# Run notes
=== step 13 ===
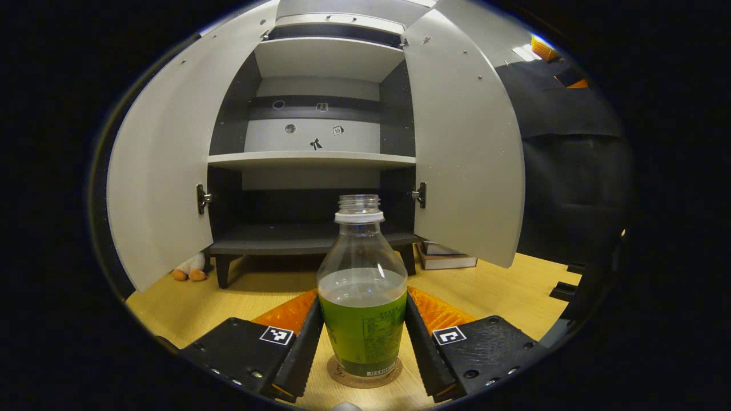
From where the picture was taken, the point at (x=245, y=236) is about 37.5 cm away.
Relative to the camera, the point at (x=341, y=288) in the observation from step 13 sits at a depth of 10.1 cm.
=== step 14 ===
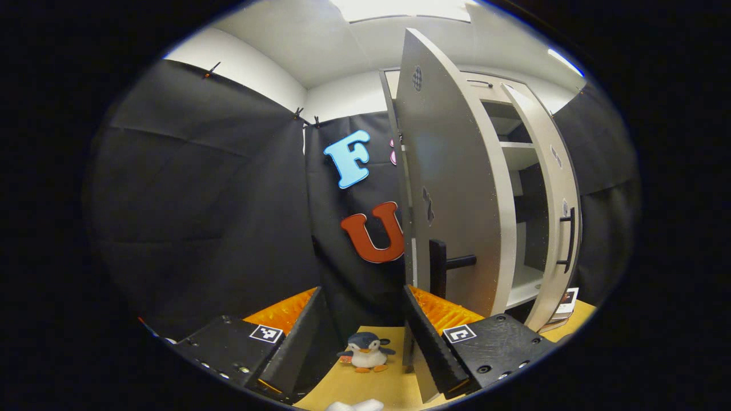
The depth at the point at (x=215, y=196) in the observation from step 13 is 30.2 cm.
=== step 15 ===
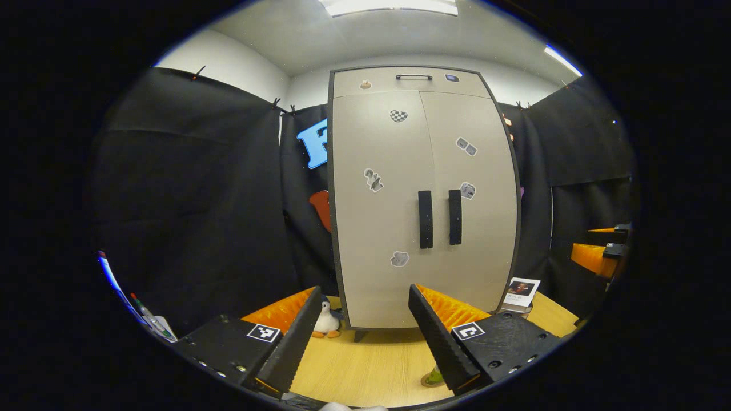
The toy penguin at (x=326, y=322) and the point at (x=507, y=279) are 67.2 cm apart.
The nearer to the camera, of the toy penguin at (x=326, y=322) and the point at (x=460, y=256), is the point at (x=460, y=256).
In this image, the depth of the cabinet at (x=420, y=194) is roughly 38.7 cm.
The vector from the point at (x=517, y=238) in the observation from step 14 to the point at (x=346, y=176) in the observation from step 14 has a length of 82.8 cm.
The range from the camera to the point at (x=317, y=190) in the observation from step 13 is 57.3 cm.
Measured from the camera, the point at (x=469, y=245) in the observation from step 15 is 39.1 cm away.
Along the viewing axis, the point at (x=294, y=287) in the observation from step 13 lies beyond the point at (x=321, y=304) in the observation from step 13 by 26.3 cm.
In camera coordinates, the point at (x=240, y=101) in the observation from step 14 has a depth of 48.2 cm.
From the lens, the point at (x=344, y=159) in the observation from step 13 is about 34.7 cm away.
